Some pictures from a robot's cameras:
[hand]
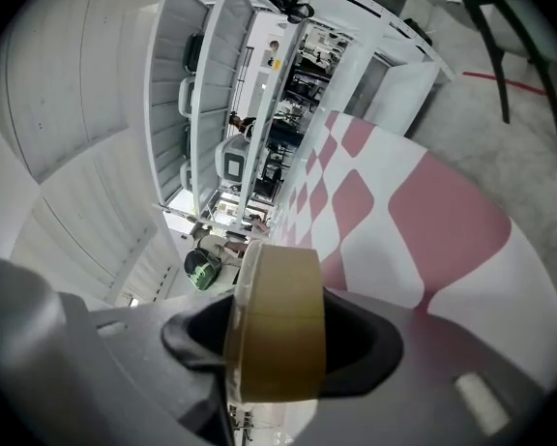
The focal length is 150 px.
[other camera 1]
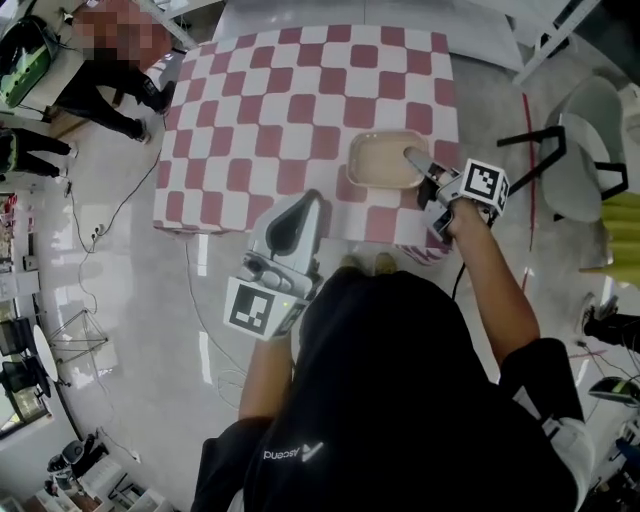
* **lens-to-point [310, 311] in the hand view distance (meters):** 0.071
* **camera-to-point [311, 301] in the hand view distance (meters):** 0.074
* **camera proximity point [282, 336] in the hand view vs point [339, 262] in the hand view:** point [282, 336] in the hand view
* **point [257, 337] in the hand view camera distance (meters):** 0.061
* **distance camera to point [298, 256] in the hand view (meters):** 0.095
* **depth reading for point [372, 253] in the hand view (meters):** 0.105
